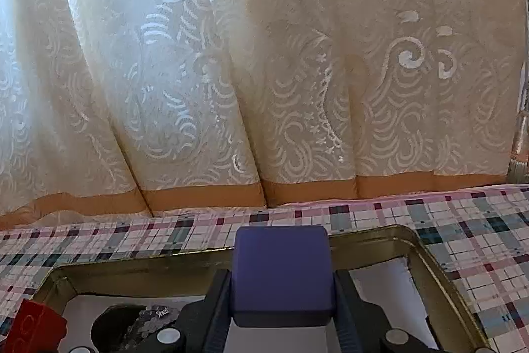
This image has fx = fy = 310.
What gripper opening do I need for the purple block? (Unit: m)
Around 0.038 m across.
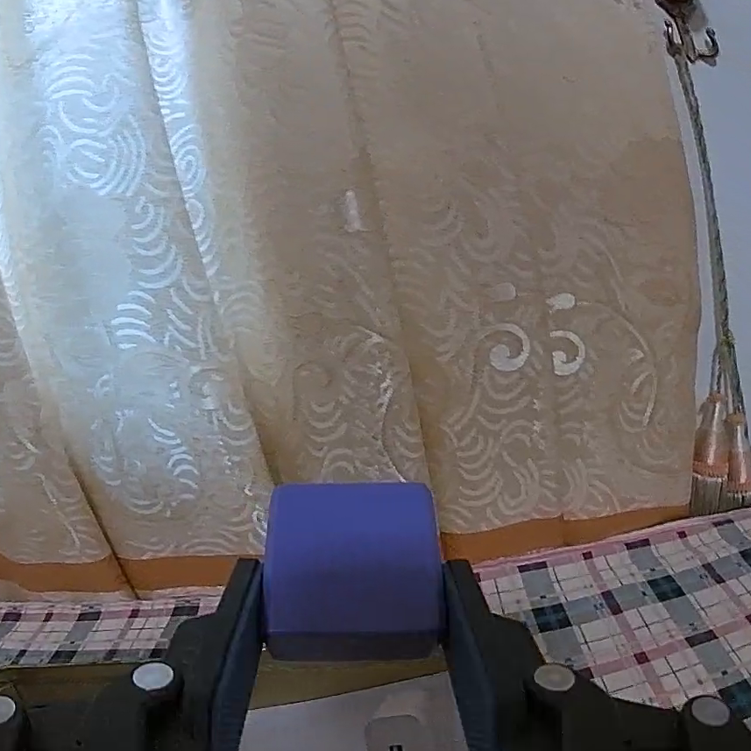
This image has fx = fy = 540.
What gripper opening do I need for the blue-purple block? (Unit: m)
Around 0.038 m across.
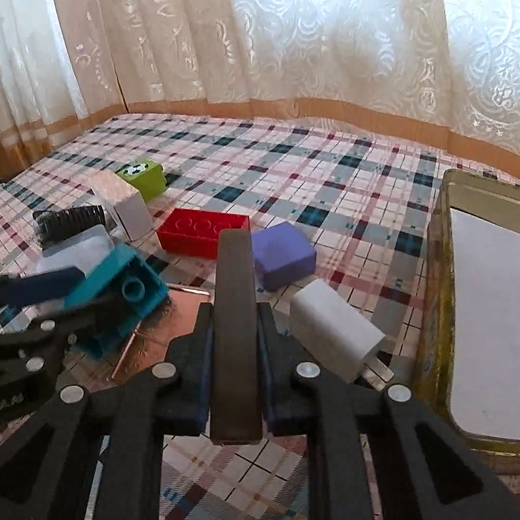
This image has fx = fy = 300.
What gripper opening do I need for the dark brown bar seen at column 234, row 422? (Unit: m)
Around 0.015 m across.
